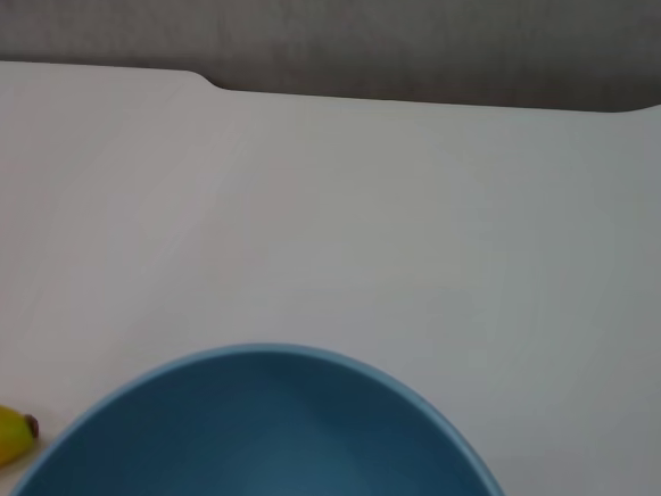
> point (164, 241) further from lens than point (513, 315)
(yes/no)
Yes
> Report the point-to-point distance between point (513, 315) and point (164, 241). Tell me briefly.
Roughly 23.0 cm in a straight line.
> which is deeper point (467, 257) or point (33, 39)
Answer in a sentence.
The more distant is point (33, 39).
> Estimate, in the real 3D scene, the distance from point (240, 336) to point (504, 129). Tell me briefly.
Estimated: 22.6 cm.
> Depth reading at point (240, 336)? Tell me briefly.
Maybe 38.3 cm.
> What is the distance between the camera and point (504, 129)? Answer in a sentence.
Its depth is about 46.3 cm.
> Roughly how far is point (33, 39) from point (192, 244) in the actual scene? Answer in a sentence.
I'd say 34.9 cm.
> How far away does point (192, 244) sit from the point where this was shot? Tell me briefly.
44.7 cm or so.
